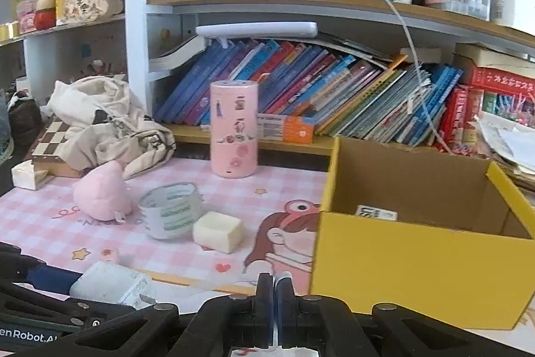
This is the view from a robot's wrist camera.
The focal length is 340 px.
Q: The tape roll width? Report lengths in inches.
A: 3.1 inches
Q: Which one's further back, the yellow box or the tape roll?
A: the tape roll
